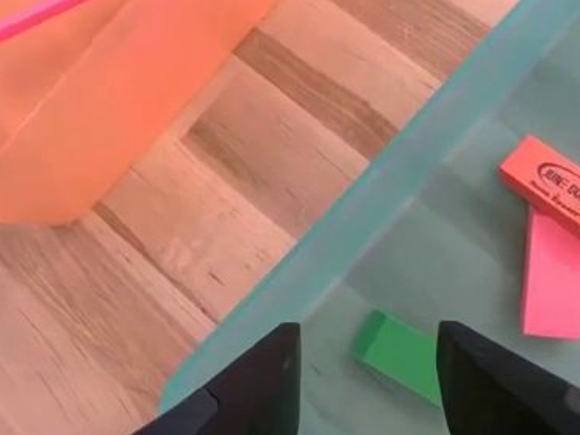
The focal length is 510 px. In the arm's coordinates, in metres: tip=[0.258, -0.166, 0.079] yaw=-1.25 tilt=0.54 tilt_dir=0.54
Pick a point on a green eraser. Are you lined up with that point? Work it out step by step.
Green eraser: at (391, 348)
Going straight down, the gripper lands at: (384, 341)
Offset right in the image ≈ 0.002 m
Offset up in the image ≈ -0.003 m
Image right, in the arm's axes = (cos(yaw), sin(yaw)) = (cos(-1.25), sin(-1.25)) = (0.315, -0.949)
Image up, in the arm's axes = (-sin(yaw), cos(yaw)) = (0.949, 0.315)
Move = offset right × image right + offset up × image up = 0.002 × (0.315, -0.949) + (-0.003) × (0.949, 0.315) = (-0.002, -0.003) m
Goal = tip + move = (0.258, -0.166) + (-0.002, -0.003) = (0.256, -0.169) m
Distance to move = √((-0.002)² + (-0.003)²) = 0.004 m
Lined up (within 0.02 m)? 0.004 < 0.02, so yes
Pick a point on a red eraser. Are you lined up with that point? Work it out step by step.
Red eraser: at (572, 197)
Going straight down, the gripper lands at: (384, 341)
Offset right in the image ≈ 0.067 m
Offset up in the image ≈ 0.050 m
Image right, in the arm's axes = (cos(yaw), sin(yaw)) = (cos(-1.25), sin(-1.25)) = (0.315, -0.949)
Image up, in the arm's axes = (-sin(yaw), cos(yaw)) = (0.949, 0.315)
Move = offset right × image right + offset up × image up = 0.067 × (0.315, -0.949) + 0.050 × (0.949, 0.315) = (0.069, -0.048) m
Goal = tip + move = (0.258, -0.166) + (0.069, -0.048) = (0.327, -0.214) m
Distance to move = √(0.069² + (-0.048)²) = 0.084 m
Lined up (within 0.02 m)? 0.084 ≥ 0.02, so no
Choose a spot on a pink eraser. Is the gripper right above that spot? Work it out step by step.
Pink eraser: at (555, 285)
Going straight down, the gripper lands at: (384, 341)
Offset right in the image ≈ 0.061 m
Offset up in the image ≈ 0.020 m
Image right, in the arm's axes = (cos(yaw), sin(yaw)) = (cos(-1.25), sin(-1.25)) = (0.315, -0.949)
Image up, in the arm's axes = (-sin(yaw), cos(yaw)) = (0.949, 0.315)
Move = offset right × image right + offset up × image up = 0.061 × (0.315, -0.949) + 0.020 × (0.949, 0.315) = (0.038, -0.052) m
Goal = tip + move = (0.258, -0.166) + (0.038, -0.052) = (0.296, -0.218) m
Distance to move = √(0.038² + (-0.052)²) = 0.064 m
Lined up (within 0.02 m)? 0.064 ≥ 0.02, so no
